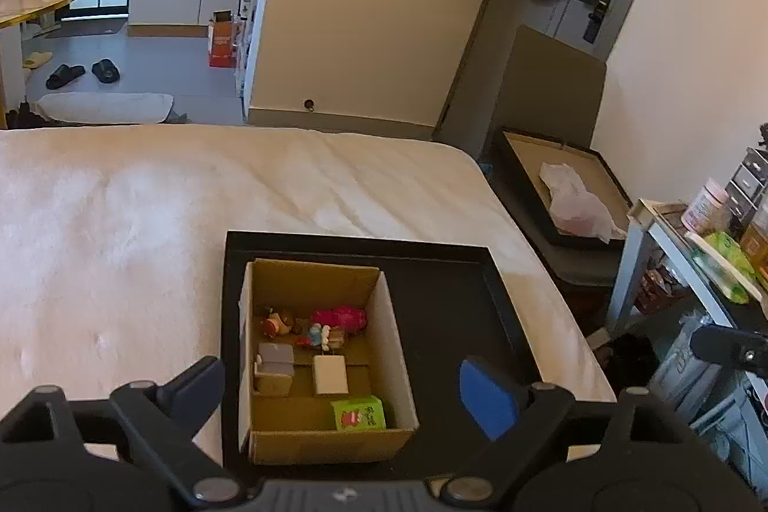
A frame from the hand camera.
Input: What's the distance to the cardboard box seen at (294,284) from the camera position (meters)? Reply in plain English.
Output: Seen from the camera, the cardboard box seen at (294,284) lies at a depth of 0.499 meters.
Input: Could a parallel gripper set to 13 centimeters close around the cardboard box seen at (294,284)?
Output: Nope.
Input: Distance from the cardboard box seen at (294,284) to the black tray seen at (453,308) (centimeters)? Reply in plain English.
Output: The vector from the black tray seen at (453,308) to the cardboard box seen at (294,284) has a length of 25.8 centimeters.
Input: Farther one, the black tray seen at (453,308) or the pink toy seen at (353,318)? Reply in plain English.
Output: Seen from the camera, of the black tray seen at (453,308) and the pink toy seen at (353,318) the further one is the black tray.
